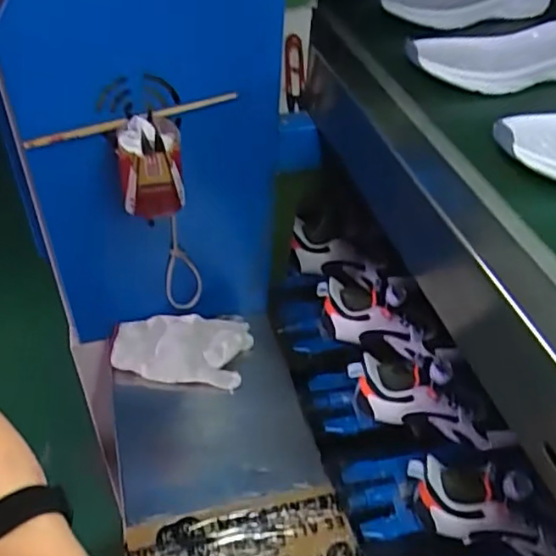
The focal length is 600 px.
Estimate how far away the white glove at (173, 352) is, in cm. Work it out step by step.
Opposite edges: (114, 336), (249, 350)
Real size ≈ 18.4 cm
Size in pixels = √((249 − 114)² + (350 − 336)²) = 136 px
Distance = focal length × real size / size in pixels = 600 × 18.4 / 136 = 81.2 cm
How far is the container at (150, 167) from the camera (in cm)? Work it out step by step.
Opposite edges: (143, 114), (152, 220)
Real size ≈ 11.3 cm
Size in pixels = √((152 − 143)² + (220 − 114)²) = 106 px
Distance = focal length × real size / size in pixels = 600 × 11.3 / 106 = 64.0 cm
